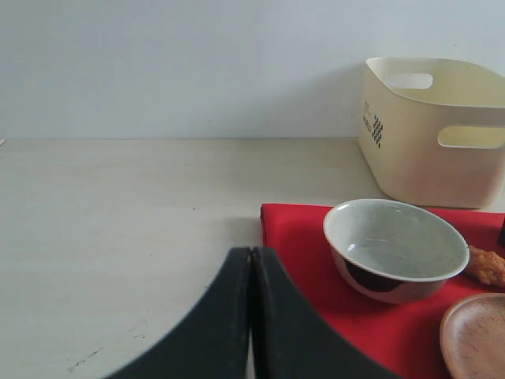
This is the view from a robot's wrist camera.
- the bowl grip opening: 0.113 m
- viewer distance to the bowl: 0.392 m
